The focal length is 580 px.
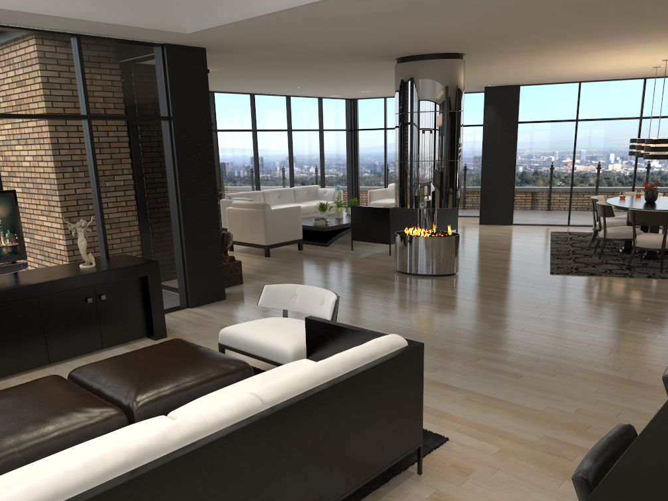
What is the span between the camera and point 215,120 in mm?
11345

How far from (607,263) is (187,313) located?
5742 millimetres

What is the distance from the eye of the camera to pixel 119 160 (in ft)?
19.2

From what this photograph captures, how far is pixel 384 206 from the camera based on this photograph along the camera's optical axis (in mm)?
9246

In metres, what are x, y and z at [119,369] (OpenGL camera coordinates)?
(-1.27, -0.70, -3.40)

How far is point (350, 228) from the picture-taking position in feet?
34.8

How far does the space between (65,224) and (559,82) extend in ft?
31.2

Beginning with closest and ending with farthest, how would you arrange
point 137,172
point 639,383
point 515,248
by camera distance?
point 639,383 < point 137,172 < point 515,248

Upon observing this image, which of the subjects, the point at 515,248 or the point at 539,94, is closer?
the point at 515,248

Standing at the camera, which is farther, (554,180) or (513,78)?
(554,180)

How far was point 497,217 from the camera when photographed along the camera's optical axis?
482 inches

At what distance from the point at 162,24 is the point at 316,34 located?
1413 millimetres

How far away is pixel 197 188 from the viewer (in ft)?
21.0

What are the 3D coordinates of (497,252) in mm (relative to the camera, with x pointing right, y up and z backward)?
(2602, -31, -9299)

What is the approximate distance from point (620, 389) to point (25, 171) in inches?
203

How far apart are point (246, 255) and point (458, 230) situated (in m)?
4.46

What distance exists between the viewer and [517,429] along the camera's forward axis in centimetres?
351

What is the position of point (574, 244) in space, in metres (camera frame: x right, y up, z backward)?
(3.96, 0.09, -9.64)

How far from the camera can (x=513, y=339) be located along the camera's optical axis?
517cm

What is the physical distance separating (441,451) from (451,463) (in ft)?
0.45

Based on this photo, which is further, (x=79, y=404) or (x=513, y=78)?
(x=513, y=78)

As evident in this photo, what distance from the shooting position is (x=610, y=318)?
5.69 meters

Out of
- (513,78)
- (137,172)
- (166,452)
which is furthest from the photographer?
(513,78)
